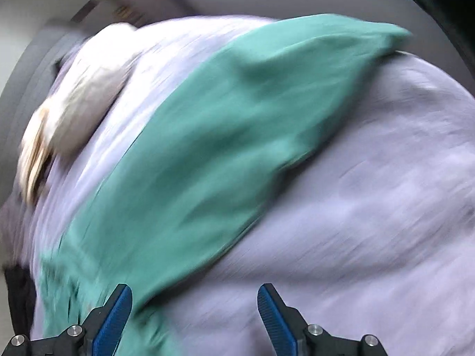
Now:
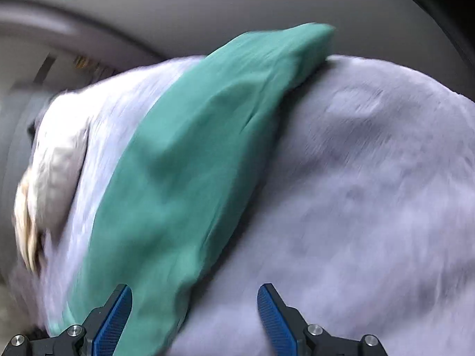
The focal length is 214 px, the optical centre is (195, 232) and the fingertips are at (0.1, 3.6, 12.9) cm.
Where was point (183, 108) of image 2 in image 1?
[284, 38]
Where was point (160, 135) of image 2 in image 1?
[259, 50]
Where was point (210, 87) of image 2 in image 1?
[312, 32]
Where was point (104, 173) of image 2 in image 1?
[159, 89]
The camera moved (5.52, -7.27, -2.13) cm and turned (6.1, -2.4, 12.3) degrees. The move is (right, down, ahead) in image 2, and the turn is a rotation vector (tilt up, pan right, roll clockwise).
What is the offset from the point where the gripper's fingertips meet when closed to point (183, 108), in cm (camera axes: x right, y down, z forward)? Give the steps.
Same point in image 1: (284, 38)
Lens distortion: too large to triangulate
Depth ≈ 15.0 cm
Right of the camera ≈ -1.0 cm
Down from the camera ≈ -9.9 cm
From the fingertips = (right, down, depth) − fingertips = (-1.0, -9.9, 15.0) − (0.1, 3.6, 12.9) = (-1.1, -13.5, 2.1) cm
Between the fingers? no
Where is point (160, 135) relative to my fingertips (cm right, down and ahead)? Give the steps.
Same point in image 1: (259, 50)
Lens distortion: too large to triangulate
Depth ≈ 16.0 cm
Right of the camera ≈ -2.9 cm
Down from the camera ≈ -7.8 cm
From the fingertips = (right, down, depth) − fingertips = (-2.9, -7.8, 16.0) − (0.1, 3.6, 12.9) = (-3.0, -11.4, 3.1) cm
Between the fingers? no
